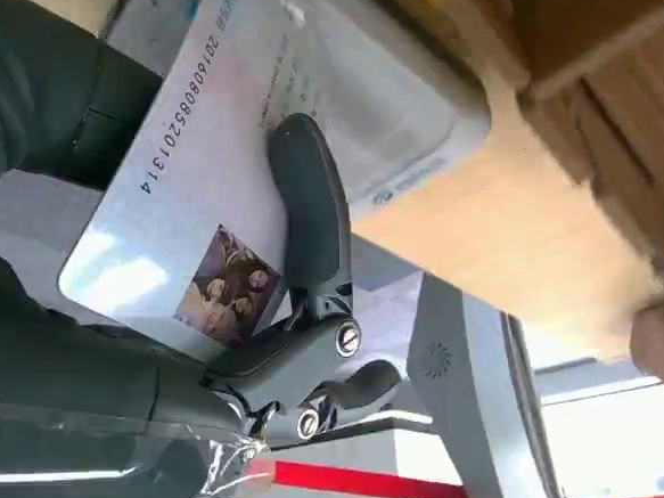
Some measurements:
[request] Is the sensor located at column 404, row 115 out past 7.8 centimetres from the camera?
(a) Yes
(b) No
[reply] (a)
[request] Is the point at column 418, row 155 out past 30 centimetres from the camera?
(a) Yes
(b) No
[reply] (b)
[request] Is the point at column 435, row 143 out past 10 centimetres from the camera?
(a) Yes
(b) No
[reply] (a)
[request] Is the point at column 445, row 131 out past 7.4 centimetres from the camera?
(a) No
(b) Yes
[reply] (b)
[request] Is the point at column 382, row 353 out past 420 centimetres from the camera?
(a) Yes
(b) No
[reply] (b)
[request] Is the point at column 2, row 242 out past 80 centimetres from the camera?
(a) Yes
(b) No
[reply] (a)
